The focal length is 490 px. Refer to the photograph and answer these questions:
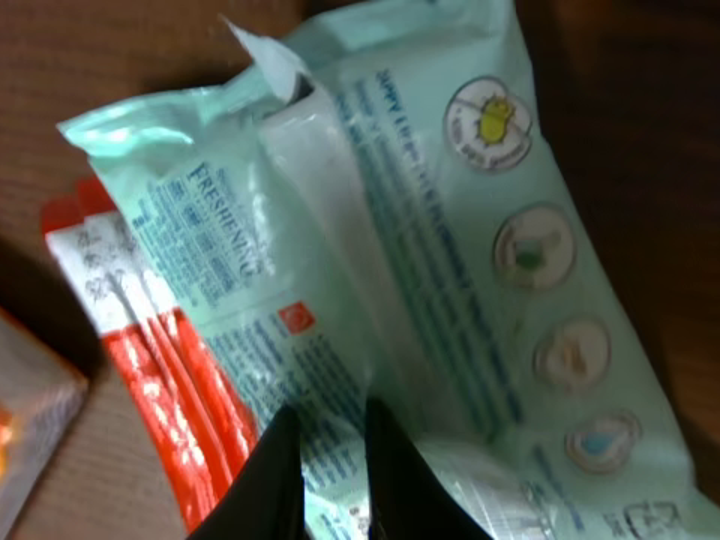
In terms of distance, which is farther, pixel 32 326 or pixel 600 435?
pixel 32 326

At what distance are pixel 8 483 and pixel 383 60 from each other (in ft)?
0.388

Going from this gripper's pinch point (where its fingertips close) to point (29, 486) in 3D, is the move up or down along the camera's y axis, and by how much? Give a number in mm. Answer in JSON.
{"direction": "down", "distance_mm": 21}

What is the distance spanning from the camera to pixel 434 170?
7.4cm

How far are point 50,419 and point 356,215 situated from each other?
0.086m

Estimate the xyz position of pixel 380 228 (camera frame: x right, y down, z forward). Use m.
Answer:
(0.003, -0.006, 0.076)

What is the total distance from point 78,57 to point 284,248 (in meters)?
0.072

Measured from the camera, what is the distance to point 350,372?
0.081m

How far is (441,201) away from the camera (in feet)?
0.246

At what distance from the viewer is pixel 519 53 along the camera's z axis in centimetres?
7.5

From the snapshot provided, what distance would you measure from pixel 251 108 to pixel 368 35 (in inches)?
0.88

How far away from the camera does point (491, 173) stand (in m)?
0.074

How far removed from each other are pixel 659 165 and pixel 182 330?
99mm

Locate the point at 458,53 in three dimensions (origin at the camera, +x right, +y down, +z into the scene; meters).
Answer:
(0.014, -0.032, 0.073)

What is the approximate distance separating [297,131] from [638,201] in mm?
68

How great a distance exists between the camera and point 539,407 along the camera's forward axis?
0.080m

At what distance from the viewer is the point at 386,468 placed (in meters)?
0.069

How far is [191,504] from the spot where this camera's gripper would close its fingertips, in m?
0.040

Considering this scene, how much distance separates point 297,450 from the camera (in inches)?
3.04

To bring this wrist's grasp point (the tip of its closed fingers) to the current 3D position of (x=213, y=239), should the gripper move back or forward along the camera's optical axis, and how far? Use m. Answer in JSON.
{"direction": "back", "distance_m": 0.018}

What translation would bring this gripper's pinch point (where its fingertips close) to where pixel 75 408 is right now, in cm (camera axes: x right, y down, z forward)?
(-6.2, 0.0, 2.0)

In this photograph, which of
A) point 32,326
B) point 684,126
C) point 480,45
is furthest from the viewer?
point 32,326

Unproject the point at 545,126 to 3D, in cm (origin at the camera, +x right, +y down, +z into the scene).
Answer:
(3.5, -2.8, 9.7)

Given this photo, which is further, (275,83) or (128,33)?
(128,33)

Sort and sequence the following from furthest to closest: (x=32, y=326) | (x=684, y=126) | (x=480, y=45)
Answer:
(x=32, y=326), (x=684, y=126), (x=480, y=45)

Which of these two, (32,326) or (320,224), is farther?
(32,326)

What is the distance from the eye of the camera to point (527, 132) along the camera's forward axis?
7.4 centimetres
